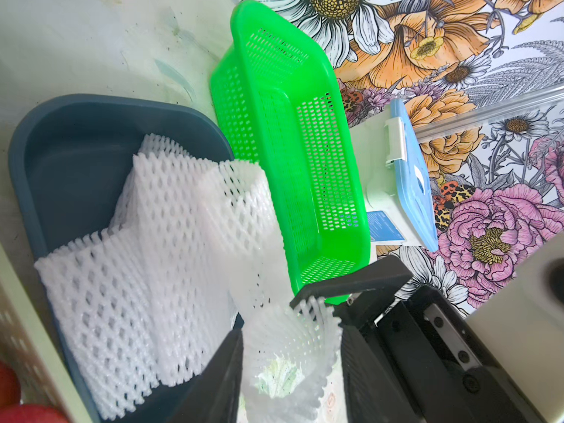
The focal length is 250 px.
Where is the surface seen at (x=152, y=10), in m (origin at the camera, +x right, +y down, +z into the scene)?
(-0.151, -0.221, 0.293)

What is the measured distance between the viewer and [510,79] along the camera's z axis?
1.974ft

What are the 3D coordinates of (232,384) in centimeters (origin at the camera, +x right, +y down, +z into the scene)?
(-1.5, 5.1, 8.1)

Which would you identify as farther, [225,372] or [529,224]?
[529,224]

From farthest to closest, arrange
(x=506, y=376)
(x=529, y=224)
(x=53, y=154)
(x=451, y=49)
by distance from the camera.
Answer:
(x=529, y=224), (x=451, y=49), (x=53, y=154), (x=506, y=376)

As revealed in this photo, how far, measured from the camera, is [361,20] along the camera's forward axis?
473mm

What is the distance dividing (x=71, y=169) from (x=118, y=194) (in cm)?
3.7

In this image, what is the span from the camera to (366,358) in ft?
0.25

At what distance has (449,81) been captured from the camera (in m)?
0.61

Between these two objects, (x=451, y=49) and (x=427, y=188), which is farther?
(x=427, y=188)

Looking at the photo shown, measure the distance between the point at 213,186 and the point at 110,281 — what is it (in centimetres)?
7.6

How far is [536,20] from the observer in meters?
0.46

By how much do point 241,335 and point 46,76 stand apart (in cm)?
25.9

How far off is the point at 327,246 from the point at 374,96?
444 mm

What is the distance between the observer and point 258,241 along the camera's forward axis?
184 mm

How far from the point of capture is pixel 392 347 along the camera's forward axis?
6.43 inches

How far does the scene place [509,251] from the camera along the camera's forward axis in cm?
64.6

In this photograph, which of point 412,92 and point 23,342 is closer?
point 23,342

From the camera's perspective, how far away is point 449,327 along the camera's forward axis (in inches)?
5.75

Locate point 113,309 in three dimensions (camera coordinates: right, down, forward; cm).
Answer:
(-9.3, 5.1, 14.5)

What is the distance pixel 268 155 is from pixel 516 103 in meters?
0.82

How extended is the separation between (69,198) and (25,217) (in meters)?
0.08

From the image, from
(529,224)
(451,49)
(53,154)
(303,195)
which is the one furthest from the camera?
(529,224)
